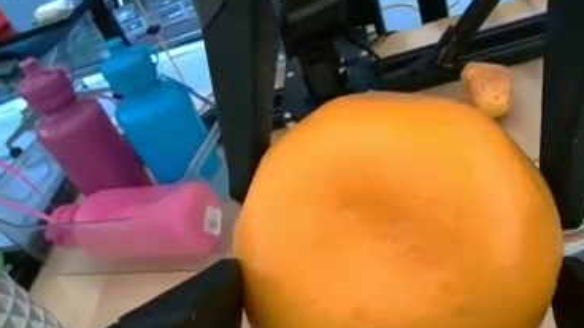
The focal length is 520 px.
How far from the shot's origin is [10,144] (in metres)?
3.047

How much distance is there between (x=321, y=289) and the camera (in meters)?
0.092

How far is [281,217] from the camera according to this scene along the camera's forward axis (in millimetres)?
99

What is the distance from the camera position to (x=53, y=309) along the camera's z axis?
22.09 inches

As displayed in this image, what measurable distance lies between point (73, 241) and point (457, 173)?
21.43 inches

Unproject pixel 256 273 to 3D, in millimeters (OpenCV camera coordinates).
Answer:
(-7, 21, 100)

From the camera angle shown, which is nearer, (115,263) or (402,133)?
(402,133)

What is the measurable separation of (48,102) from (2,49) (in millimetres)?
1592

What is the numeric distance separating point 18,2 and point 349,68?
6.656 ft

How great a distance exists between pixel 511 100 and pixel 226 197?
34.3cm

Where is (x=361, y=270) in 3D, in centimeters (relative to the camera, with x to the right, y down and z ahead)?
(1.3, 1.9, 9.2)

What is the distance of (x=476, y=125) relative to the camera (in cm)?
9.6

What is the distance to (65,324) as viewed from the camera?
537mm

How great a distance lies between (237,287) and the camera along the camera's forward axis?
0.099 meters

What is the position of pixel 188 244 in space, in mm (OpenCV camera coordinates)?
(-101, 80, 515)

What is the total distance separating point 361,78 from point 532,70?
0.219 m

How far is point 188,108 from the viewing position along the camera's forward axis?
557 mm

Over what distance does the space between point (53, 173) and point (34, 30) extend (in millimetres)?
1389

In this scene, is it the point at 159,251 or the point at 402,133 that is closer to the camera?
the point at 402,133

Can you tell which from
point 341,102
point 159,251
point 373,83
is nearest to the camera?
point 341,102

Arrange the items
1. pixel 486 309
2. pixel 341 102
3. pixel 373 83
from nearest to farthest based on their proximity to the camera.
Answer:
pixel 486 309 < pixel 341 102 < pixel 373 83

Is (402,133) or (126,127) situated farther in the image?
(126,127)

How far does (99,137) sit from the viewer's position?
58.6 cm
